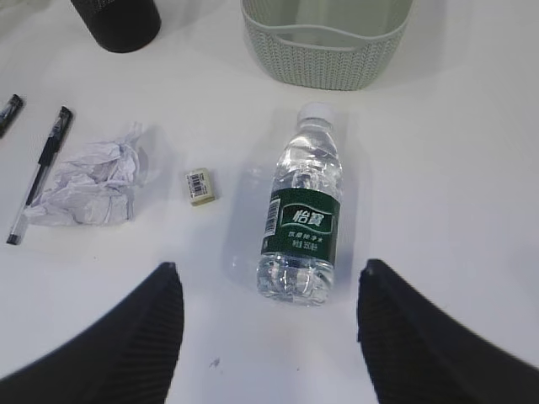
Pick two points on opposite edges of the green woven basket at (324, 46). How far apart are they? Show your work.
Physical size ≈ 13.4 cm
Edge pixels: (252, 45), (397, 45)
Apparent size = 397 - 252 = 145 px
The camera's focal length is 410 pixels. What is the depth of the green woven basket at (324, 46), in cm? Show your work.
Distance from the camera = focal length × physical size / apparent size = 410 × 13.4 / 145 = 37.9 cm
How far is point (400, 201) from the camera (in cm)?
37.7
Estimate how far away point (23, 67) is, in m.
0.479
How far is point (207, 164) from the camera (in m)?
0.409
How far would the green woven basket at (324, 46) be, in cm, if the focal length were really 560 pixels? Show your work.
Distance from the camera = focal length × physical size / apparent size = 560 × 13.4 / 145 = 51.8 cm
